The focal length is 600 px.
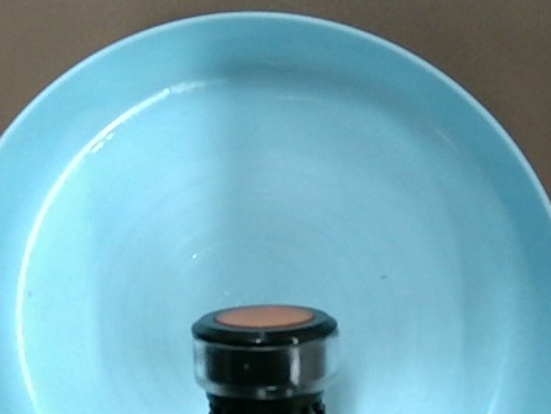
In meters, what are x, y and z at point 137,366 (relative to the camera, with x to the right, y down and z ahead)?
(-0.044, 0.051, 0.190)

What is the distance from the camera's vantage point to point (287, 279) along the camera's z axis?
186 millimetres

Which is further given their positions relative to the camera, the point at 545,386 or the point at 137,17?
the point at 137,17

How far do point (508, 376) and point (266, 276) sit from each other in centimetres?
8.0

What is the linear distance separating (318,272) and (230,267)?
28mm

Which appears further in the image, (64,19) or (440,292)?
(64,19)

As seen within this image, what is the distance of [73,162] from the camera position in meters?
0.190

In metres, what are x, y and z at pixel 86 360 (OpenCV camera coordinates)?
(-0.060, 0.049, 0.192)

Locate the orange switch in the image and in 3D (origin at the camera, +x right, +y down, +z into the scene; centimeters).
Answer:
[263,358], at (-0.2, 3.2, 12.4)

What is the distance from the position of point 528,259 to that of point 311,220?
65mm

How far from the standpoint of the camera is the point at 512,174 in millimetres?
169

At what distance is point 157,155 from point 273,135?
0.037 m

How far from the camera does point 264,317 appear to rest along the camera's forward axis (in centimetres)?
14.1

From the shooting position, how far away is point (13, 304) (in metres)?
0.191

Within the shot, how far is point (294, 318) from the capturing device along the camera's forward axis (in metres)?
0.139

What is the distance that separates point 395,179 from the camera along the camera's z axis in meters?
0.181

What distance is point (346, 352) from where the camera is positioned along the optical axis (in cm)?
18.3
